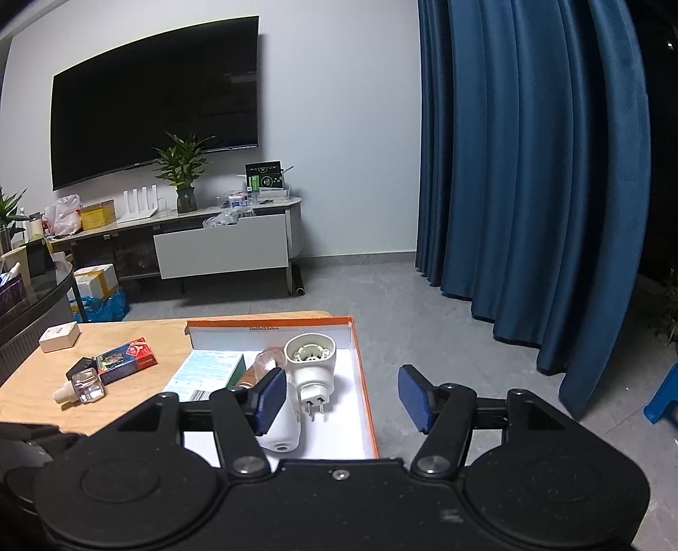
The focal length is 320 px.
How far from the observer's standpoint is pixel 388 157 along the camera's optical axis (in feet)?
5.214

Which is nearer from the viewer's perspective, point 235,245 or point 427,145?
point 235,245

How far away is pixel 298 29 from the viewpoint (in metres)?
1.223

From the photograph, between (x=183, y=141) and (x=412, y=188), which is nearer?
(x=183, y=141)

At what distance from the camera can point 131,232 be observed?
1251mm

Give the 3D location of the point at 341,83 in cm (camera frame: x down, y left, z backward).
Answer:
(-114.3, 0.4, -138.8)

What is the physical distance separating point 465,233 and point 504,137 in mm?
488

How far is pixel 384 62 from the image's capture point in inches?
52.95

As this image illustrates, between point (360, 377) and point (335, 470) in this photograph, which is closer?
point (335, 470)

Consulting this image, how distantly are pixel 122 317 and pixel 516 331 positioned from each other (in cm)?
172.2

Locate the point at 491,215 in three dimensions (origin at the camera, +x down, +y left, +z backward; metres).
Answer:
(-0.318, -0.571, -1.079)

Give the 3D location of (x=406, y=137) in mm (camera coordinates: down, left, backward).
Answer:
(-886, -349, -1540)

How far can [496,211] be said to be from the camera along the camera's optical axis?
3.471 ft

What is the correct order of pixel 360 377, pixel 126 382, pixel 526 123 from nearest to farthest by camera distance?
1. pixel 360 377
2. pixel 126 382
3. pixel 526 123

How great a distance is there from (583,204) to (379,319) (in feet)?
2.914

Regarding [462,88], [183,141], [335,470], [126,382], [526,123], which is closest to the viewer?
[335,470]

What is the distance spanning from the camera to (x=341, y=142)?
153.4 centimetres

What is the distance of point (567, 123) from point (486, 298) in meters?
0.765

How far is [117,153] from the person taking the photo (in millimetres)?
1265

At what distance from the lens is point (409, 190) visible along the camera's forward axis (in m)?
1.684

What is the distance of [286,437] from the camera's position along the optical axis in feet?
0.790

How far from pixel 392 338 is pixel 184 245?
93.9 cm

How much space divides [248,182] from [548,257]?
1.409 m
